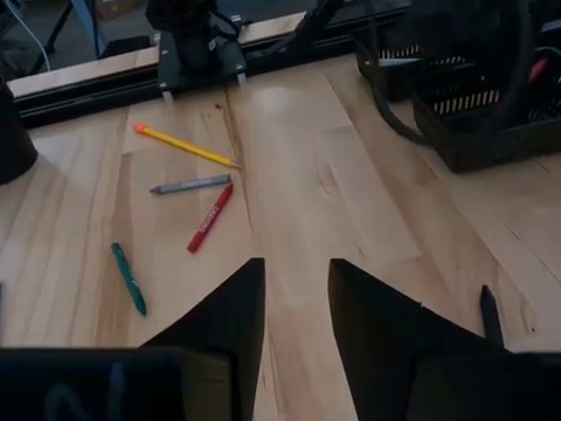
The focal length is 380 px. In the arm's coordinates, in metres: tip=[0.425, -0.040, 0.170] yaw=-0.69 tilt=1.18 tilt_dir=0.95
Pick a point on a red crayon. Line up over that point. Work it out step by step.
Red crayon: at (208, 219)
Going straight down, the gripper lands: below the image
Error right in the image ≈ -0.096 m
Error up in the image ≈ 0.195 m
Image right, in the arm's axes = (cos(yaw), sin(yaw)) = (cos(-0.69), sin(-0.69)) = (0.771, -0.637)
Image up, in the arm's axes = (-sin(yaw), cos(yaw)) = (0.637, 0.771)
Move = error right × image right + error up × image up = -0.096 × (0.771, -0.637) + 0.195 × (0.637, 0.771) = (0.050, 0.211) m
Goal = tip + move = (0.425, -0.040) + (0.050, 0.211) = (0.475, 0.171) m
Distance to move = √(0.050² + 0.211²) = 0.217 m
Lined up before moving (within 0.02 m)? 0.217 ≥ 0.02, so no
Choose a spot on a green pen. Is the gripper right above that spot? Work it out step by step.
Green pen: at (127, 278)
Going straight down, the gripper lands: below the image
Error right in the image ≈ -0.162 m
Error up in the image ≈ 0.136 m
Image right, in the arm's axes = (cos(yaw), sin(yaw)) = (cos(-0.69), sin(-0.69)) = (0.771, -0.637)
Image up, in the arm's axes = (-sin(yaw), cos(yaw)) = (0.637, 0.771)
Move = error right × image right + error up × image up = -0.162 × (0.771, -0.637) + 0.136 × (0.637, 0.771) = (-0.038, 0.208) m
Goal = tip + move = (0.425, -0.040) + (-0.038, 0.208) = (0.387, 0.168) m
Distance to move = √((-0.038)² + 0.208²) = 0.211 m
Lined up (within 0.02 m)? 0.211 ≥ 0.02, so no
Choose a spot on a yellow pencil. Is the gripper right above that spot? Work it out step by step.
Yellow pencil: at (185, 145)
Going straight down, the gripper lands: below the image
Error right in the image ≈ -0.137 m
Error up in the image ≈ 0.319 m
Image right, in the arm's axes = (cos(yaw), sin(yaw)) = (cos(-0.69), sin(-0.69)) = (0.771, -0.637)
Image up, in the arm's axes = (-sin(yaw), cos(yaw)) = (0.637, 0.771)
Move = error right × image right + error up × image up = -0.137 × (0.771, -0.637) + 0.319 × (0.637, 0.771) = (0.098, 0.333) m
Goal = tip + move = (0.425, -0.040) + (0.098, 0.333) = (0.523, 0.293) m
Distance to move = √(0.098² + 0.333²) = 0.347 m
Lined up (within 0.02 m)? 0.347 ≥ 0.02, so no
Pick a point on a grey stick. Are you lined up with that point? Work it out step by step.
Grey stick: at (189, 185)
Going straight down, the gripper lands: below the image
Error right in the image ≈ -0.123 m
Error up in the image ≈ 0.249 m
Image right, in the arm's axes = (cos(yaw), sin(yaw)) = (cos(-0.69), sin(-0.69)) = (0.771, -0.637)
Image up, in the arm's axes = (-sin(yaw), cos(yaw)) = (0.637, 0.771)
Move = error right × image right + error up × image up = -0.123 × (0.771, -0.637) + 0.249 × (0.637, 0.771) = (0.064, 0.270) m
Goal = tip + move = (0.425, -0.040) + (0.064, 0.270) = (0.489, 0.230) m
Distance to move = √(0.064² + 0.270²) = 0.277 m
Lined up (within 0.02 m)? 0.277 ≥ 0.02, so no
